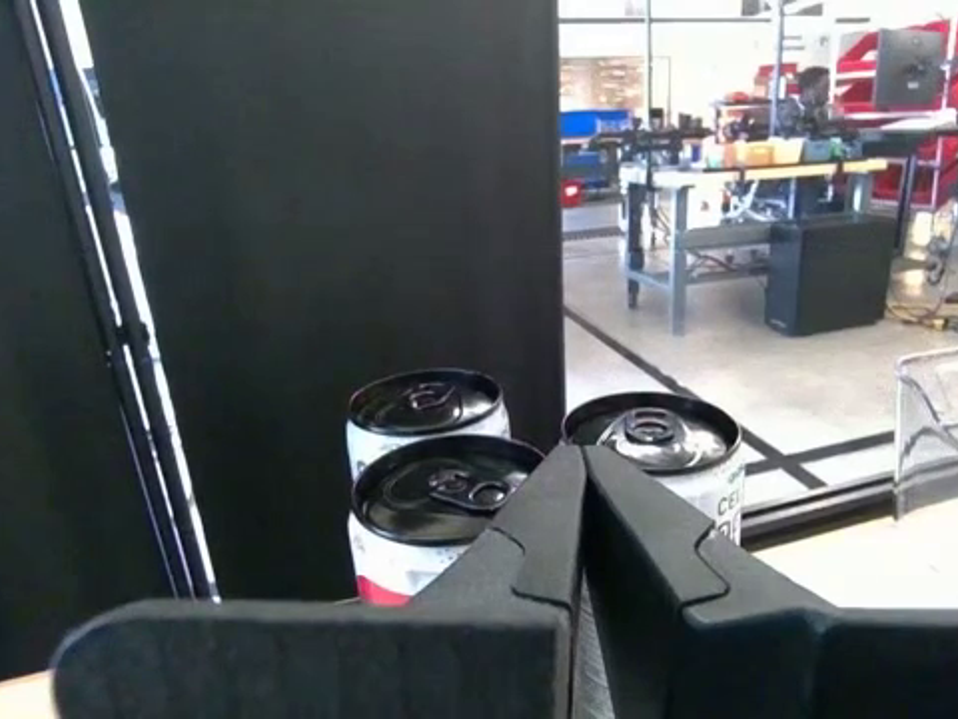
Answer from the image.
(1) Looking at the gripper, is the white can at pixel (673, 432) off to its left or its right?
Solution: right
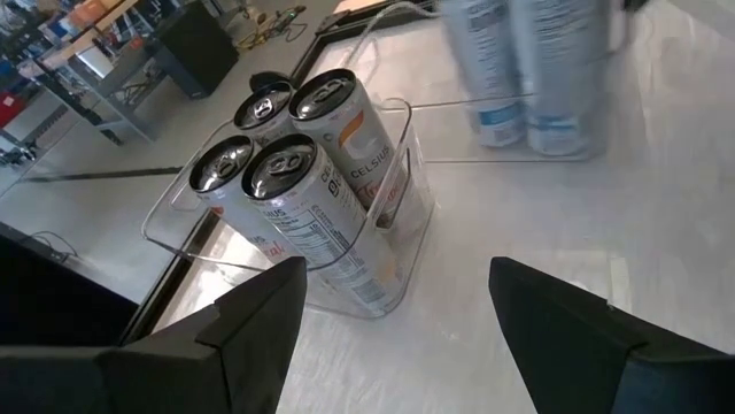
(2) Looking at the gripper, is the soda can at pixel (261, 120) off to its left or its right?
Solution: left
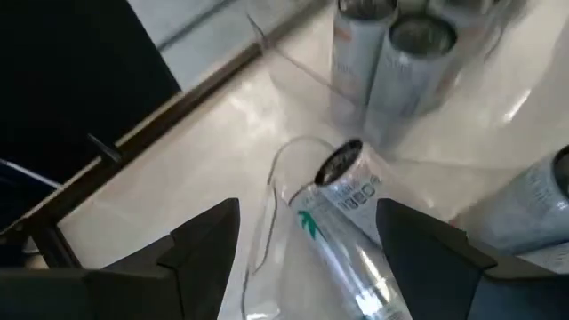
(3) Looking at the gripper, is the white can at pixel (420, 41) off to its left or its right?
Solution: right
